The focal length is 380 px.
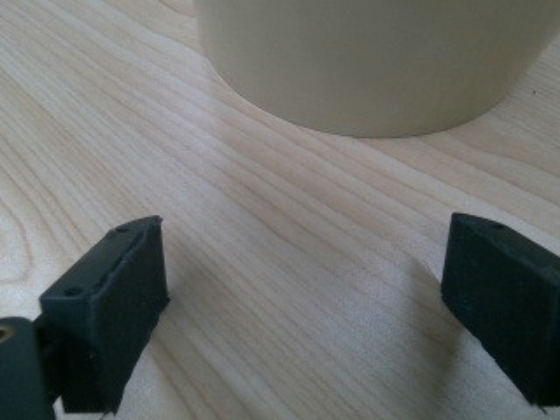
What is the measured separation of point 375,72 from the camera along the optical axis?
0.107 meters

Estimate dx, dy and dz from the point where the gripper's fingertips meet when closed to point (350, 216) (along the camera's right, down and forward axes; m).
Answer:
(0.015, -0.005, 0.004)

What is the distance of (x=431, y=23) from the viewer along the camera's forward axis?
0.305 ft

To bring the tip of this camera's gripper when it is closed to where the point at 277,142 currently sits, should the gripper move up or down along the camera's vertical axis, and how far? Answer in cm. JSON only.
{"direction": "up", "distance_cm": 2.9}

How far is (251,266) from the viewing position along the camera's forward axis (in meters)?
0.108

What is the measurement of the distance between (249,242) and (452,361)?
0.203ft

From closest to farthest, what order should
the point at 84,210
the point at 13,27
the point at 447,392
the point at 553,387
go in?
the point at 553,387 < the point at 447,392 < the point at 84,210 < the point at 13,27

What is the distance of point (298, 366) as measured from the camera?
0.312ft

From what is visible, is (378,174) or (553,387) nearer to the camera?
(553,387)

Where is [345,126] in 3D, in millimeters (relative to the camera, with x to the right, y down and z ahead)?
(22, -28, 128)

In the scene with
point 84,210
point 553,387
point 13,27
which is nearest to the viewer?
point 553,387

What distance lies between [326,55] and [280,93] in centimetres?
2.4

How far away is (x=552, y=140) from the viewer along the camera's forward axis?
134 millimetres

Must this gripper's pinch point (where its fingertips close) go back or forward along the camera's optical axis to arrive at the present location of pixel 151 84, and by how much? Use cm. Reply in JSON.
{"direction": "forward", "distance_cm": 3.0}

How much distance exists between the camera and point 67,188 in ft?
0.390

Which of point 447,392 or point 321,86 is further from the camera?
point 321,86

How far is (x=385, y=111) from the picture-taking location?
0.120 m

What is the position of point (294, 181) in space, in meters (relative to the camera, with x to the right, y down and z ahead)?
(0.005, -0.009, 0.123)

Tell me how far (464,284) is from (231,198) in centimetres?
6.8

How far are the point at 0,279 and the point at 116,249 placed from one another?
0.193 ft

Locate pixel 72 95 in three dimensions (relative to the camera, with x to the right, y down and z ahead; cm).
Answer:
(-7.7, -4.3, 13.9)

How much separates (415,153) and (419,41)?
0.137ft

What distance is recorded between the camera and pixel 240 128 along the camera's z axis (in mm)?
133

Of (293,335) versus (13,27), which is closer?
(293,335)

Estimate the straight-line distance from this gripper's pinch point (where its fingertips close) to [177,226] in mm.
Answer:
37

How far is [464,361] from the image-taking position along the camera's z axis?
97 millimetres

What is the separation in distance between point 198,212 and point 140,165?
0.027 meters
